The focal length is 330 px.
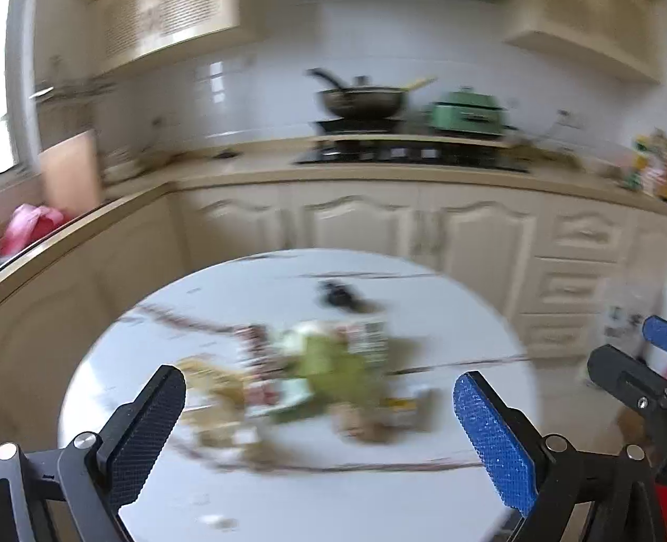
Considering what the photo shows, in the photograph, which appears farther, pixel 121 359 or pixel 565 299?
pixel 565 299

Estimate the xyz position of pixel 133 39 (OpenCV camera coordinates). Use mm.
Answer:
(-806, -967, 940)

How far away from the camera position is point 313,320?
0.412m

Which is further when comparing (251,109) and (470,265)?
(251,109)

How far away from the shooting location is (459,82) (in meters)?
1.205

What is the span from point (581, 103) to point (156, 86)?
207.8cm

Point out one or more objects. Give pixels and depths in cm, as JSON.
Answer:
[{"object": "wok", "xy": [359, 100], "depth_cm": 95.4}, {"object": "round white table", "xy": [317, 517], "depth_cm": 19.2}, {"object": "green pot", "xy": [467, 113], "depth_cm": 88.3}]

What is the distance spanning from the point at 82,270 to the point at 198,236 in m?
0.483

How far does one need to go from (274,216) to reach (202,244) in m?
0.282

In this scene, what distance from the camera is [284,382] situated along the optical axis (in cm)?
31.5

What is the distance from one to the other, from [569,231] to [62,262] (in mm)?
1437

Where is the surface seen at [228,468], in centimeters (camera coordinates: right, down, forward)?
(-8.5, 16.0, 22.9)

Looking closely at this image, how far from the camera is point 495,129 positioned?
35.42 inches

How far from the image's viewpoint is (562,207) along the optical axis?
2.922ft

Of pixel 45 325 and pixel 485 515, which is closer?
pixel 485 515

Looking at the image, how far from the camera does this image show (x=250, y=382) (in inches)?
12.41

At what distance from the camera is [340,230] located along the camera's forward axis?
3.320ft

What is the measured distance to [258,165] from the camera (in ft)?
3.333
